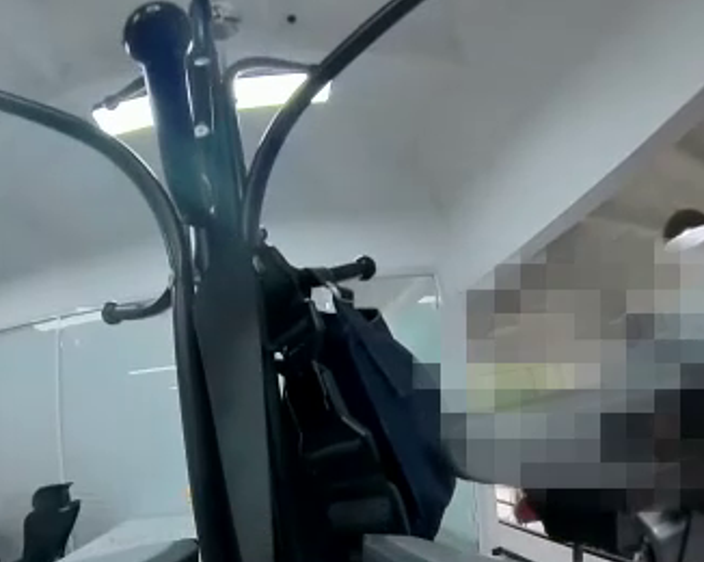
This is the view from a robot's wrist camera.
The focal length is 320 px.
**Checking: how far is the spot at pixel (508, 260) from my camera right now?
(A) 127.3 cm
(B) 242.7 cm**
B

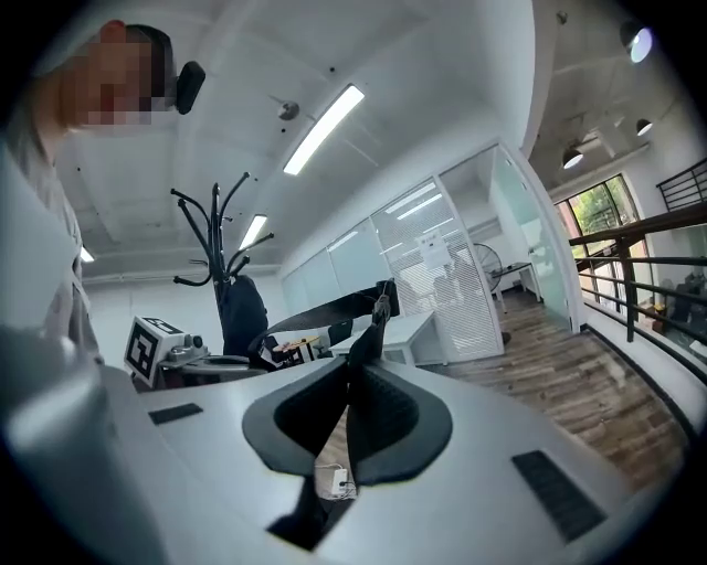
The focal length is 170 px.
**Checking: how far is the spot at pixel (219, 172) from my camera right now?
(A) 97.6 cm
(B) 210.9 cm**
B

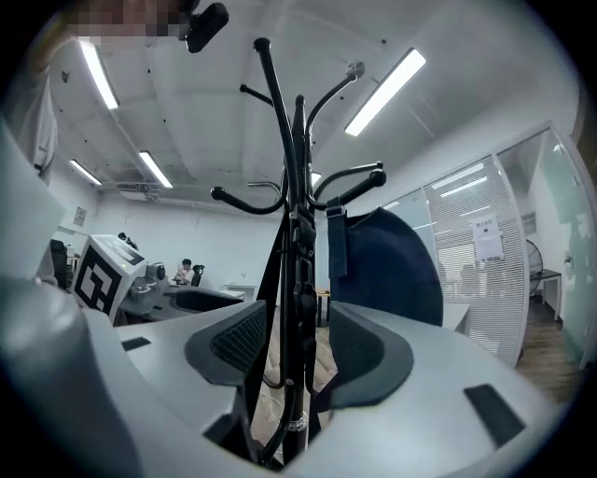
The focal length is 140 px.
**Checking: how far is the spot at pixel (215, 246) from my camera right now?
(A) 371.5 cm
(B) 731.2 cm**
A

